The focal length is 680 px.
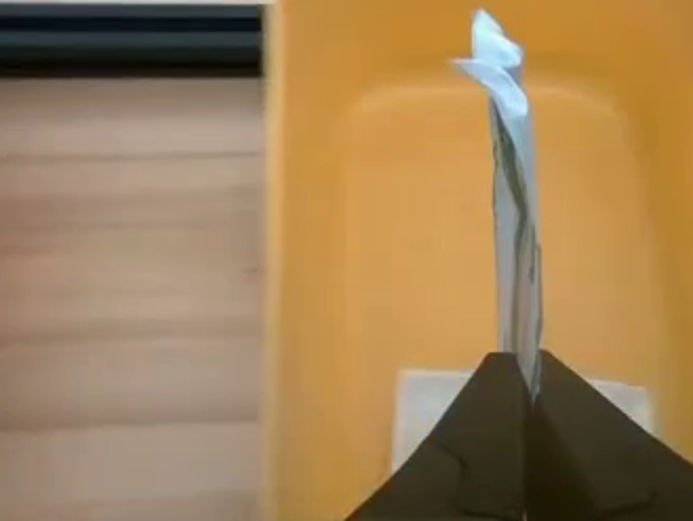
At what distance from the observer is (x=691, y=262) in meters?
0.216

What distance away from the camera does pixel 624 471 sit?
63mm

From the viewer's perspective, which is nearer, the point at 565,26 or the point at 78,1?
the point at 565,26

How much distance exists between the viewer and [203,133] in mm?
268

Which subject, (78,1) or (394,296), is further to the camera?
(78,1)

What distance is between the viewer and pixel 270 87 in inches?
7.19

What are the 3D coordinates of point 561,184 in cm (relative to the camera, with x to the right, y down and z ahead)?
(8.2, -2.9, 24.9)

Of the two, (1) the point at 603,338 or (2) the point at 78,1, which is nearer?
(1) the point at 603,338

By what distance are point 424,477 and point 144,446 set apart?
0.611 ft

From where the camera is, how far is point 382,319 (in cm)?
23.7

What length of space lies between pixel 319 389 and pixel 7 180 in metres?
0.139

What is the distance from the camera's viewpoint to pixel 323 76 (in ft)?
0.772

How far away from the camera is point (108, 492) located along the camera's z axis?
0.228 m

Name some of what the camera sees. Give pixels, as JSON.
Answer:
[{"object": "thin packet", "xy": [508, 197]}, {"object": "strip", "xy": [510, 241]}]

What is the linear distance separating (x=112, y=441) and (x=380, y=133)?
140 mm

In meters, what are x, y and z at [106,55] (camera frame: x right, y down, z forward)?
(-0.087, -0.076, 0.269)

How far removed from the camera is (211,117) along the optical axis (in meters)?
0.270

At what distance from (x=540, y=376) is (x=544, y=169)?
0.176 meters
